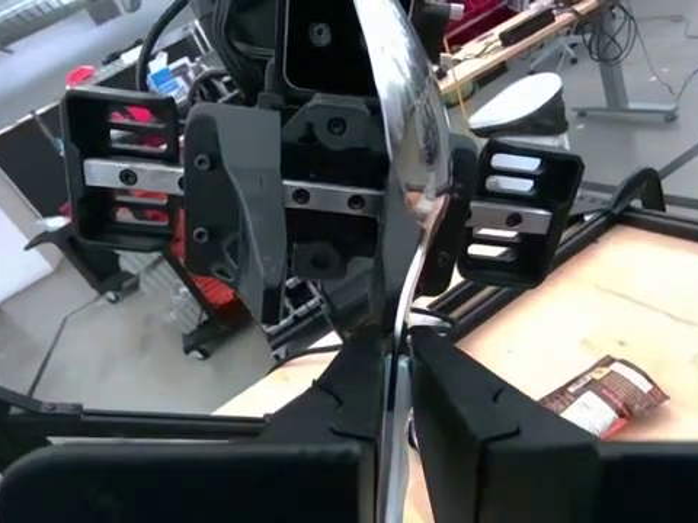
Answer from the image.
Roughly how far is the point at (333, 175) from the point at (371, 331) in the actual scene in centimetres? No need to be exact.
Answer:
8
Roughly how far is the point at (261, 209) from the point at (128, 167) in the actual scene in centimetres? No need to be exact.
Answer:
6
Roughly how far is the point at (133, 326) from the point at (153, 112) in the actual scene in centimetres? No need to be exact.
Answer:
379
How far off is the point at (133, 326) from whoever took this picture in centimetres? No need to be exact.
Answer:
356
